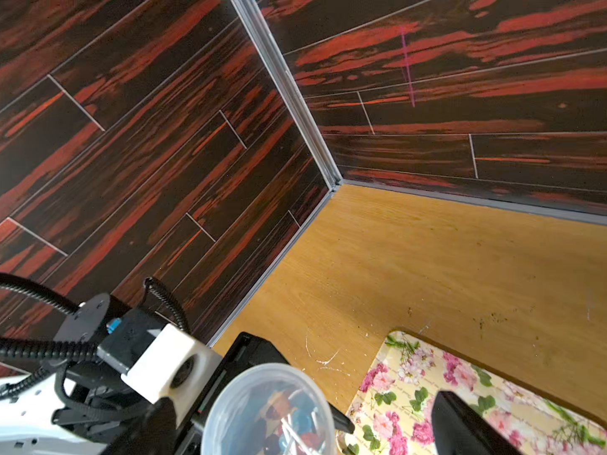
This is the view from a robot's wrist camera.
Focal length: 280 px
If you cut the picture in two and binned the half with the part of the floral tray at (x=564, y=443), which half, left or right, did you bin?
right
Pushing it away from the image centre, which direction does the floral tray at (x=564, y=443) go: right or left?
right
